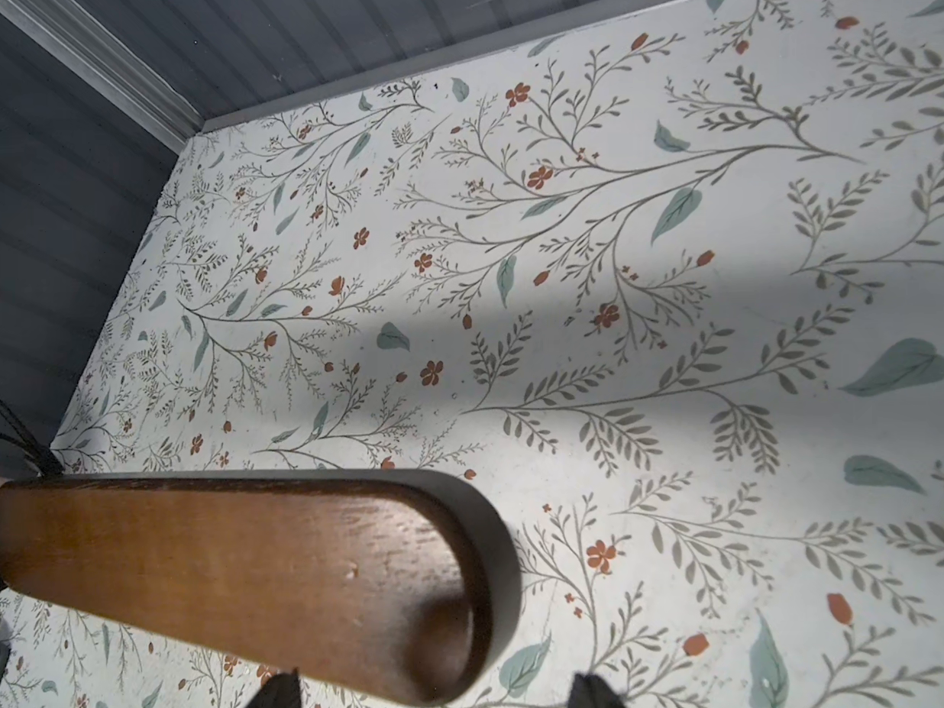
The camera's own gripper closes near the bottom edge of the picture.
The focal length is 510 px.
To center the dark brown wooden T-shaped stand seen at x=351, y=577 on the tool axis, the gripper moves 2.0 cm left and 0.7 cm up.
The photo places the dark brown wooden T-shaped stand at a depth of 11.2 cm.
